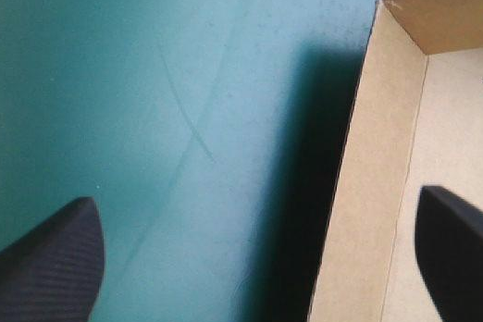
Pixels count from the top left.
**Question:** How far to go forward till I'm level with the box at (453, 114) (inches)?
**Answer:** 9

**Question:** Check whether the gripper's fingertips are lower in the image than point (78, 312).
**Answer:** no

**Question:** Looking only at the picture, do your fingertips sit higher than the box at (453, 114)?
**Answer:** no

